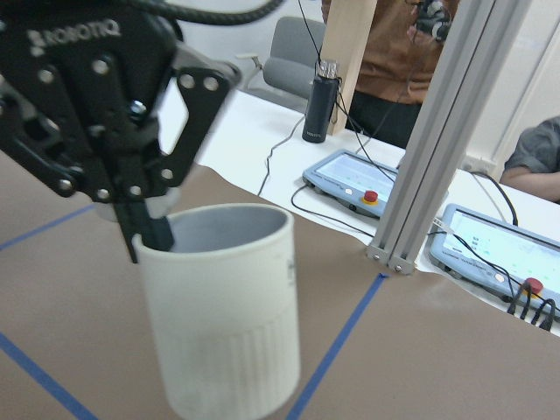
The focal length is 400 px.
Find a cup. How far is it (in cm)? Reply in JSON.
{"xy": [222, 299], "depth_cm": 16.9}
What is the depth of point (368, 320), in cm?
48.4
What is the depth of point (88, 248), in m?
0.52
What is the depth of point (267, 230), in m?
0.21
